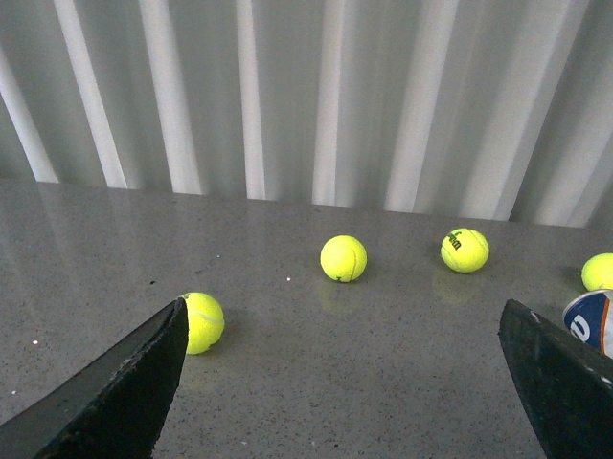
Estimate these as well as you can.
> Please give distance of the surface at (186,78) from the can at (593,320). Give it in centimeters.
Approx. 67.6 cm
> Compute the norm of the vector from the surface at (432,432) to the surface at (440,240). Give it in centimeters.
Approx. 38.1 cm
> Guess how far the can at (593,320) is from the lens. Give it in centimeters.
Approx. 40.0 cm
